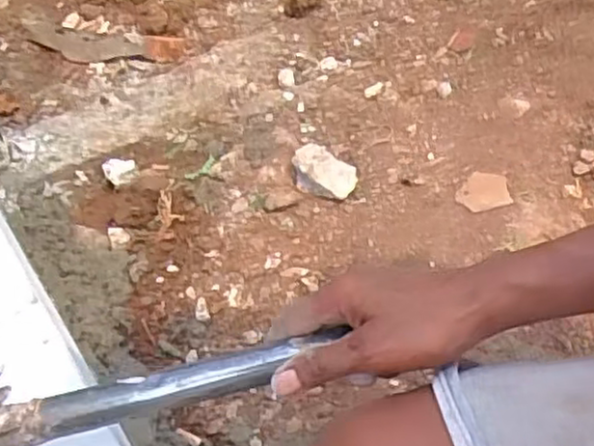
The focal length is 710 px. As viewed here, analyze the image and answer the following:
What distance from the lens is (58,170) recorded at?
102.8 centimetres

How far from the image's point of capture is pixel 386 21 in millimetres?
1216

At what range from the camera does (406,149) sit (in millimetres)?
971

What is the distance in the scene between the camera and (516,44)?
3.526 ft

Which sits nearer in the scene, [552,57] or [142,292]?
[142,292]

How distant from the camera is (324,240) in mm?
895

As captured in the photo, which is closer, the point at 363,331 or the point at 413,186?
the point at 363,331

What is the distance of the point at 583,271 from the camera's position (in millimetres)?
405

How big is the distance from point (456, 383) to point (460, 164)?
538 mm

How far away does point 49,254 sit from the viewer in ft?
2.926

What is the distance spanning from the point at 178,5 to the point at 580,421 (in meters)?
1.111

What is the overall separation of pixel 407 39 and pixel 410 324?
83.0 centimetres

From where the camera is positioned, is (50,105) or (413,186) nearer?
(413,186)

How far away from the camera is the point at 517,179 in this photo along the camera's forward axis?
2.866 ft

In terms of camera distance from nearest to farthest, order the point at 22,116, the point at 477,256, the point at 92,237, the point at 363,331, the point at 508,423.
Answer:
the point at 508,423 → the point at 363,331 → the point at 477,256 → the point at 92,237 → the point at 22,116

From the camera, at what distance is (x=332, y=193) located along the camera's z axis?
3.015 feet

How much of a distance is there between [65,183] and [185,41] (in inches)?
14.50

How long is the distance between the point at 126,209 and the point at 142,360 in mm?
226

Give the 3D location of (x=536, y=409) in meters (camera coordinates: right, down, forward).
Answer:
(0.130, 0.100, 0.385)

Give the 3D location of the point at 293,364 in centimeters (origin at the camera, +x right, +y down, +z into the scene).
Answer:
(-0.2, 8.8, 45.1)

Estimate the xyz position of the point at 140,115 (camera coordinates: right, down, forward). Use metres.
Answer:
(-0.244, -0.168, 1.102)

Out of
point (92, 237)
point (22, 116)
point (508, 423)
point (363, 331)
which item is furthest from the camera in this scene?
point (22, 116)

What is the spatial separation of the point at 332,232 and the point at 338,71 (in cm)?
35.0
